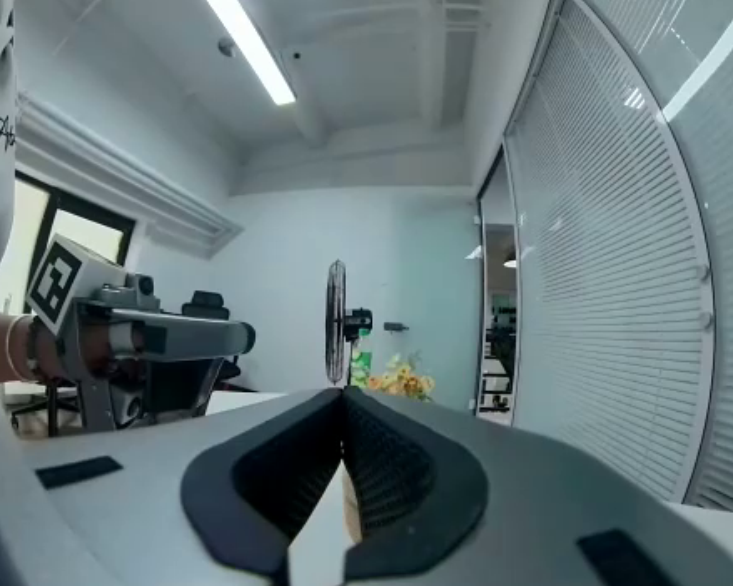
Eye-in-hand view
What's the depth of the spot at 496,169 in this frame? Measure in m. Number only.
1.83
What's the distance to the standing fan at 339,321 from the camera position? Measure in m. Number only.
1.55
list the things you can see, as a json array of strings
["gripper fingers", "fan", "flowers", "office chair", "grey device with a black and white marker", "person's wrist", "window", "glass partition with blinds", "doorway", "ceiling light"]
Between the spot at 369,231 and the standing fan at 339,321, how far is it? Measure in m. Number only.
1.32
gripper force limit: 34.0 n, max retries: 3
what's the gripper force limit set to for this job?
the gripper force limit is 34.0 n.
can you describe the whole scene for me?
this is a wide, fisheye-like view of a white office room, with a dark gripper in the foreground. a black fan seen from the side and some yellow and orange flowers are near the middle, and a glass partition with blinds runs along the right. on the left there's a person's wrist by a grey device with a black and white marker, plus office chairs and a window behind it.
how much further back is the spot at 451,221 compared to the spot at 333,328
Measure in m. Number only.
0.89
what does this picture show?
it shows an office room seen from just behind a dark gripper, with a fan and flowers ahead and another grey device with a marker on the left.
